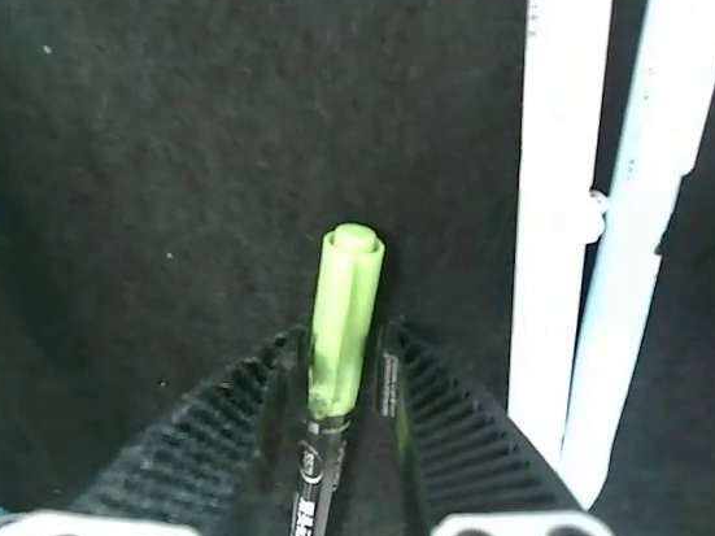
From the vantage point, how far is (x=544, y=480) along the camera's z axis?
0.289 feet

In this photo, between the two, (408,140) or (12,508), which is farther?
(12,508)

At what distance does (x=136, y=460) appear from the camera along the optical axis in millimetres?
90

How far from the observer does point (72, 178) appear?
120 millimetres

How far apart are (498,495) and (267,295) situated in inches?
2.55

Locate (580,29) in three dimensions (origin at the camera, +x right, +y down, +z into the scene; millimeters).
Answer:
(35, -37, 92)

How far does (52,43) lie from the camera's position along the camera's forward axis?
0.354 feet

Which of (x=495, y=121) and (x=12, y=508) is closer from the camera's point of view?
(x=495, y=121)

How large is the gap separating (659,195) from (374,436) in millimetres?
83

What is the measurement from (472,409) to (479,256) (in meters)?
0.033

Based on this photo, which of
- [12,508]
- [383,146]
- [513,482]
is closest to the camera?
[513,482]

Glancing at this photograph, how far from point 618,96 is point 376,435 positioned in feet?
0.298

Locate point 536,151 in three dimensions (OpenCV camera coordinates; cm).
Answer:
(3.0, -2.0, 10.0)

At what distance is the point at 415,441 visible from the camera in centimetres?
9.7

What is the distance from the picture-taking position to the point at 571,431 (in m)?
0.131

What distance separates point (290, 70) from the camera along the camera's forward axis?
107mm

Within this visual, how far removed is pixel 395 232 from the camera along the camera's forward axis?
119 mm

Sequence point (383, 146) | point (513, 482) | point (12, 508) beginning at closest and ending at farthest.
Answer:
point (513, 482)
point (383, 146)
point (12, 508)

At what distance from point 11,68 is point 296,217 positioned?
60mm

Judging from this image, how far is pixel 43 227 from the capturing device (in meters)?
0.125

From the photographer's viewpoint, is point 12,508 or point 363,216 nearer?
point 363,216

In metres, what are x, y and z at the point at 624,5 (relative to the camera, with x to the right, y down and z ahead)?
(0.044, -0.043, 0.097)

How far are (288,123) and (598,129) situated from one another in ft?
0.184
